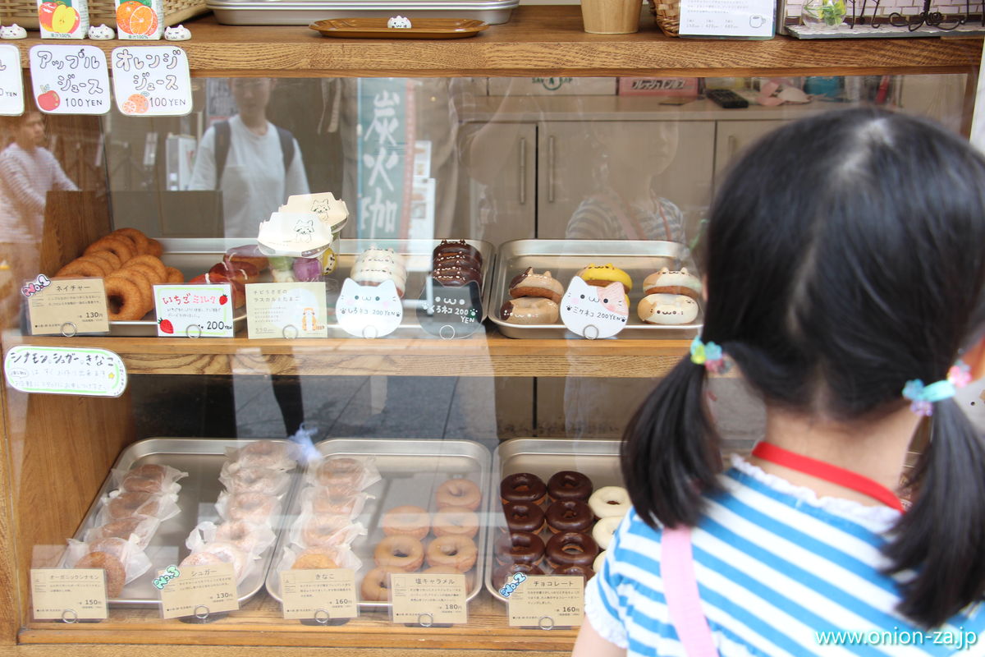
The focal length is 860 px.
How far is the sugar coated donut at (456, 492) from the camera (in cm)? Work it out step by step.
Edges: (435, 494), (482, 494)
True size ≈ 9.4 cm
Size in pixels = 482 - 435 = 47 px
Distance = focal length * true size / size in pixels = 860 * 9.4 / 47 = 172.0 cm
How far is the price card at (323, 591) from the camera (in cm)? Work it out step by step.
Edges: (280, 596), (357, 594)
True size ≈ 13.3 cm
Size in pixels = sqrt((357 - 280)^2 + (596 - 594)^2) = 77 px
Distance = focal length * true size / size in pixels = 860 * 13.3 / 77 = 148.5 cm
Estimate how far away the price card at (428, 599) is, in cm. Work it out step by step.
Edges: (390, 600), (467, 600)
True size ≈ 13.1 cm
Size in pixels = 467 - 390 = 77 px
Distance = focal length * true size / size in pixels = 860 * 13.1 / 77 = 146.3 cm
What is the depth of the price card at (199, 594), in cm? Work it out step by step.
Edges: (160, 595), (237, 587)
True size ≈ 13.2 cm
Size in pixels = sqrt((237 - 160)^2 + (595 - 587)^2) = 77 px
Distance = focal length * true size / size in pixels = 860 * 13.2 / 77 = 147.4 cm
